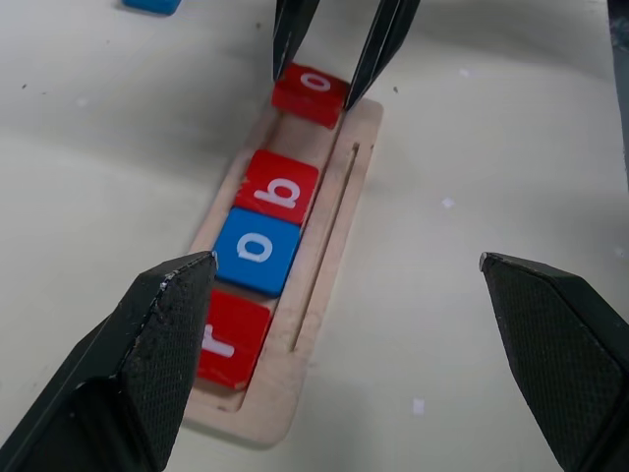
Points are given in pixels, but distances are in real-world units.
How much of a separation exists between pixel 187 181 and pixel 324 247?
0.071 meters

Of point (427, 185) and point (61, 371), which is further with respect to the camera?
point (427, 185)

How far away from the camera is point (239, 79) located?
0.210 m

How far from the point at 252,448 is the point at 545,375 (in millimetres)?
99

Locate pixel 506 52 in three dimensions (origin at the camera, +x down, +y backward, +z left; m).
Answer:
(-0.115, -0.239, -0.119)

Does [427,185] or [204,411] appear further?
[427,185]

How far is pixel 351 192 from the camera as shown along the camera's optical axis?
180mm

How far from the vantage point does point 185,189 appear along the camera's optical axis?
17.7 cm

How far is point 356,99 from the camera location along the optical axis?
168mm

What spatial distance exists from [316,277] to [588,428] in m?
0.107

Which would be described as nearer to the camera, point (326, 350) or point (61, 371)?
point (61, 371)

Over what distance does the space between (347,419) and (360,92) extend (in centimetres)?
13.1

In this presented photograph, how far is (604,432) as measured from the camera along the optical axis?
0.060 meters

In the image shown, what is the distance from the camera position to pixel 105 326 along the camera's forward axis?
0.065 metres

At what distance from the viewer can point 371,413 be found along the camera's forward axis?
0.141 meters

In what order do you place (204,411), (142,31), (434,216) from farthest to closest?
(142,31)
(434,216)
(204,411)

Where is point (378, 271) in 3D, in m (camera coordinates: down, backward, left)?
(0.015, -0.167, -0.028)

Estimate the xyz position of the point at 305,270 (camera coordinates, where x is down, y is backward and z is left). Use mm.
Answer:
(14, -161, 4)

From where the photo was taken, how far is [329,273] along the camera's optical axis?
16.2 centimetres

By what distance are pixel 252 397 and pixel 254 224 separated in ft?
0.219

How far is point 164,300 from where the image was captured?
0.072m

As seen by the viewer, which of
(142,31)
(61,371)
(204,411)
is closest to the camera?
(61,371)

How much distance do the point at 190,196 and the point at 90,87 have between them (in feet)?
0.279
